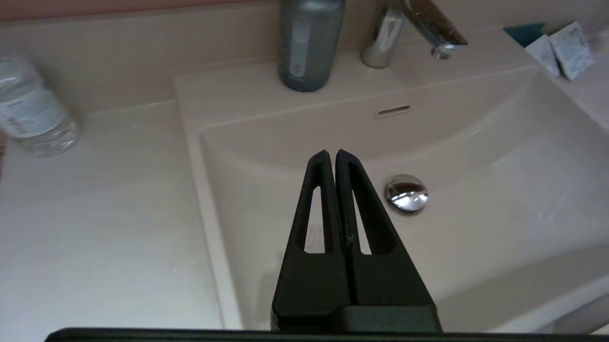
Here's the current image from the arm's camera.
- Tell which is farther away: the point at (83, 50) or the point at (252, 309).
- the point at (83, 50)
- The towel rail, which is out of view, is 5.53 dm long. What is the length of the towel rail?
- The towel rail is 5.53 dm long.
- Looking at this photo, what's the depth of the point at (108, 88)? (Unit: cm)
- 42.0 cm
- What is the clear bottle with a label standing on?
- The white counter, left of the basin.
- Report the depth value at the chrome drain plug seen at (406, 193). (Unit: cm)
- 48.1 cm
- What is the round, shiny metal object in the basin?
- It is a chrome drain plug.
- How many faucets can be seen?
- There is one faucet.
